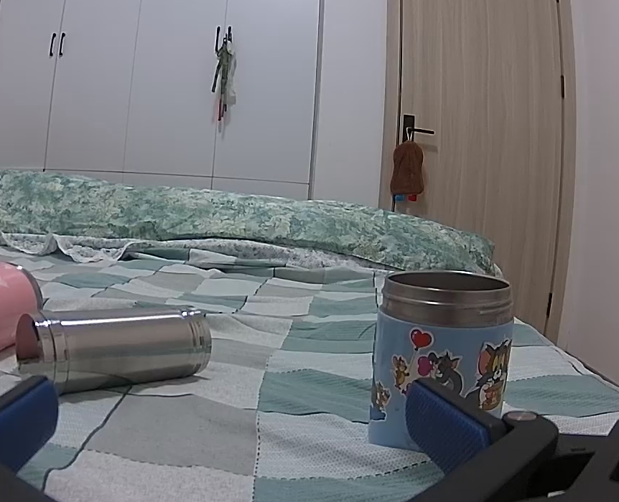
Can you tell if pixel (67,455) is closer to the camera than pixel (47,34)? Write 1 for yes and 0 for no.
Answer: 1
Which has more distance from the camera: pixel (528,221) or pixel (97,240)?
Answer: pixel (528,221)
Looking at this photo, is pixel (604,310) farther from the camera than pixel (507,239)? Write 1 for yes and 0 for no.
Answer: 0
How far into the scene is pixel (419,254), counting from the camera? Measure in m.
Answer: around 1.14 meters
